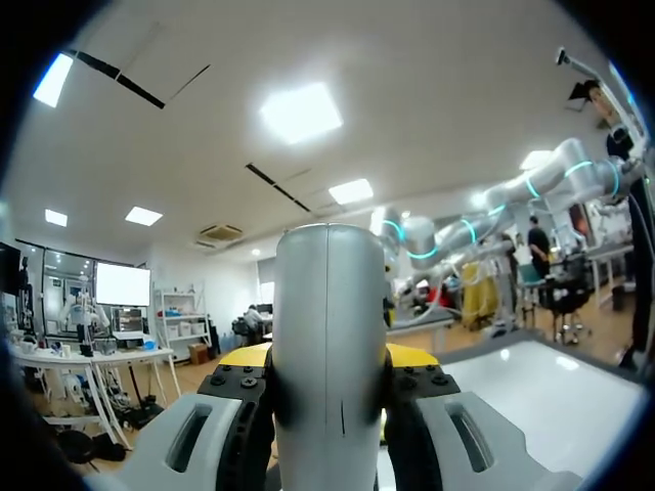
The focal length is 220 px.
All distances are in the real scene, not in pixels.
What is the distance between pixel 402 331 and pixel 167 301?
14.873ft

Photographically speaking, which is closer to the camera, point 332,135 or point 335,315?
point 335,315

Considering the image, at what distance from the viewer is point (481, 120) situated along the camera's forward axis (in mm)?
1789

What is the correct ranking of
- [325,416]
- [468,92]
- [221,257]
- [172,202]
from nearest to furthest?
[325,416] < [468,92] < [172,202] < [221,257]

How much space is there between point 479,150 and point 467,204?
2.039 meters

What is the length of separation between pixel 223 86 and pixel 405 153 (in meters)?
2.284

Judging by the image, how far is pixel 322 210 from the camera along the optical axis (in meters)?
3.906

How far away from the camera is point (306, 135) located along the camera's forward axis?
189.3 cm

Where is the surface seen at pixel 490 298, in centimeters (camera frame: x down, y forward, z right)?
(71.3, 272.5, 250.7)

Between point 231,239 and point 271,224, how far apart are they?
1118 millimetres

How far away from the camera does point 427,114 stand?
1816mm

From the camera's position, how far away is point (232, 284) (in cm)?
519.2

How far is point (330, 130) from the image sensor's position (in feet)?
6.558

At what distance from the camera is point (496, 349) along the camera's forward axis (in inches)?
19.57

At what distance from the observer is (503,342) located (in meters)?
0.529

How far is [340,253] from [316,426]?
0.070 m

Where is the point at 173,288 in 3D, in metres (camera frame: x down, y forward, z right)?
(0.769, 3.711, -3.425)

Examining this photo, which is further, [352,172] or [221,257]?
[221,257]

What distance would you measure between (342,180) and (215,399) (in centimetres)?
317.4

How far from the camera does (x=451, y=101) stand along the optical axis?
1594mm

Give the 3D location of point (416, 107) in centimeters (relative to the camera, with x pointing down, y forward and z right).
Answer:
(-149.1, 173.7, 85.4)

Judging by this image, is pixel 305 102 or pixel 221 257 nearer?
pixel 305 102

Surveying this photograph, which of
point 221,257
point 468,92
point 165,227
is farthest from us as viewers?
point 221,257
